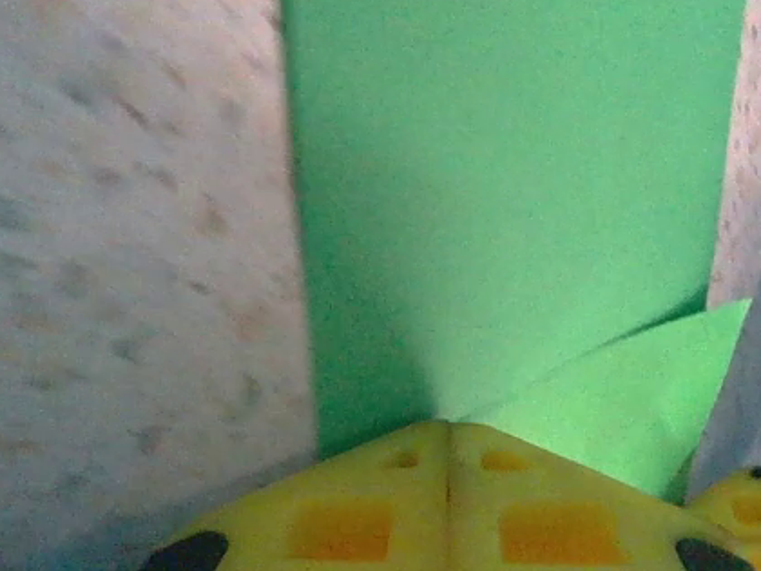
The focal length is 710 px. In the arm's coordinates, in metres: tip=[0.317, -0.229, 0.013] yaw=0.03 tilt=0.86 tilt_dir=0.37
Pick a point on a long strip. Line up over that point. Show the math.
Long strip: pixel (511, 96)
Spot straight below the gripper: (427, 452)
Error right in the picture ≈ 0.015 m
Error up in the picture ≈ 0.048 m
Picture right, in the arm's axes = (cos(yaw), sin(yaw)) = (cos(0.03), sin(0.03)) = (1.000, 0.030)
Picture up, in the arm's axes = (-sin(yaw), cos(yaw)) = (-0.030, 1.000)
Move = error right × picture right + error up × picture up = 0.015 × (1.000, 0.030) + 0.048 × (-0.030, 1.000) = (0.014, 0.048) m
New position = tip + move = (0.317, -0.229) + (0.014, 0.048) = (0.331, -0.181) m
Length of the move = √(0.014² + 0.048²) = 0.050 m
Lined up before moving (within 0.02 m)? 0.050 ≥ 0.02, so no
